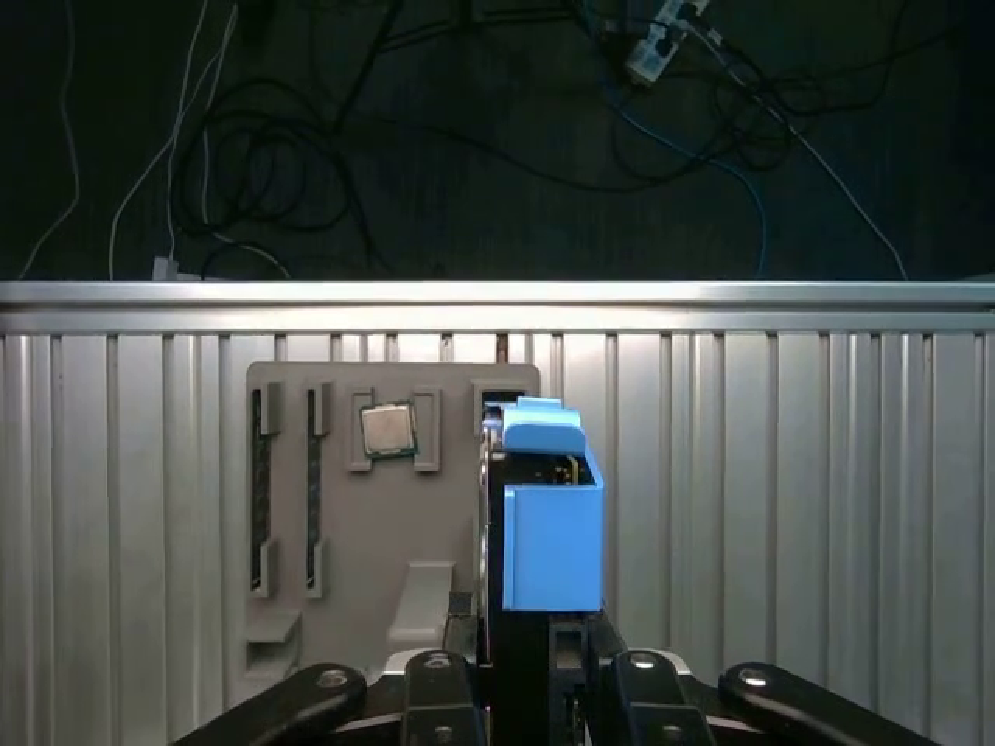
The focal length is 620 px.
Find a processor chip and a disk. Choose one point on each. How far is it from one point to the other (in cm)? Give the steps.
Processor chip: pixel (389, 431), depth ≈ 42.3 cm
Disk: pixel (544, 498), depth ≈ 11.5 cm
Gap across the image ≈ 8.4 cm
Depth gap = 42.3 - 11.5 = 30.8 cm
Total distance = sqrt(gap across the image^2 + depth gap^2) = sqrt(8.4^2 + 30.8^2) = 31.9 cm
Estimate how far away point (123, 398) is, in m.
0.438
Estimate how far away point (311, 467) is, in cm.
42.5
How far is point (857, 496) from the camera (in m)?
0.455
